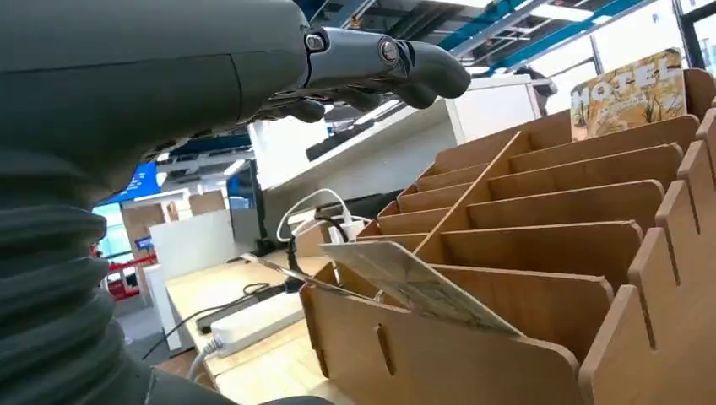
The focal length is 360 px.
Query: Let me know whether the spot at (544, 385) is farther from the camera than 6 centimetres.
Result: Yes.
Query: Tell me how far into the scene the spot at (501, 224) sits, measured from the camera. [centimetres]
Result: 18.2
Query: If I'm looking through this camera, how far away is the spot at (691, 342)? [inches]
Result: 4.4
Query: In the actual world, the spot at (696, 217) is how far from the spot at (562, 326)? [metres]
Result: 0.058
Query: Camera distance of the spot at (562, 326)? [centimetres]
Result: 11.3
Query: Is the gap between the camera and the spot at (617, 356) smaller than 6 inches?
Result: Yes.
